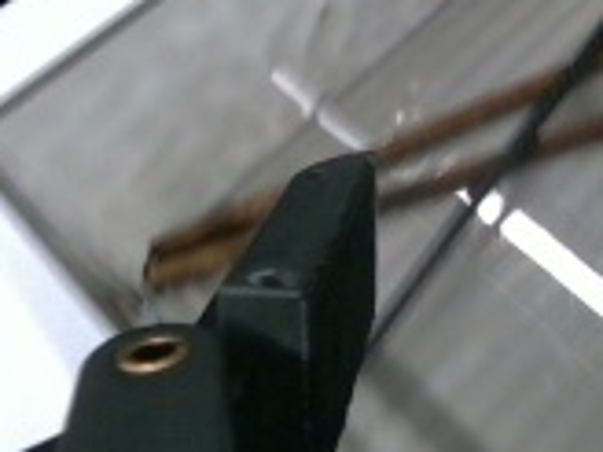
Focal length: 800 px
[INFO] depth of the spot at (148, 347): 7.6 centimeters
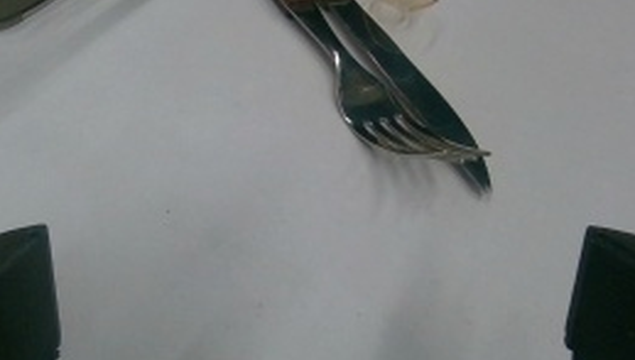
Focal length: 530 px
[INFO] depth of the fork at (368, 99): 19.6 centimeters
